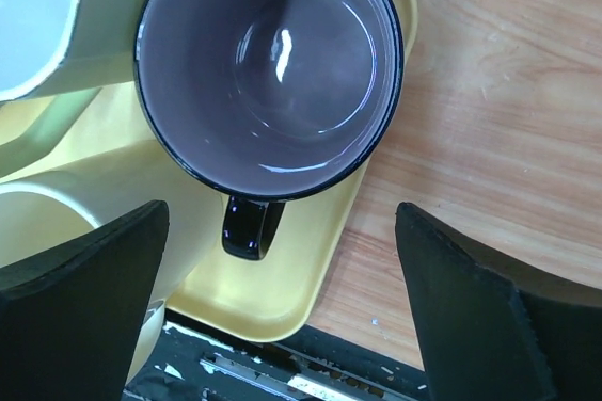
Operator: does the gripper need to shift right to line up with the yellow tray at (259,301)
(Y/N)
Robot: N
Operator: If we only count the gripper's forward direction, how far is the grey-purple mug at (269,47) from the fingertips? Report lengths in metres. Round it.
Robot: 0.10 m
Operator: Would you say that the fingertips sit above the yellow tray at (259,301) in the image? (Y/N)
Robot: Y
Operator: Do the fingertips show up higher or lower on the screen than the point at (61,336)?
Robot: higher
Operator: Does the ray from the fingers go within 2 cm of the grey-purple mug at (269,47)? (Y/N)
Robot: Y
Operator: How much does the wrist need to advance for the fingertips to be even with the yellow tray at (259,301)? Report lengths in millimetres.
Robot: 15 mm
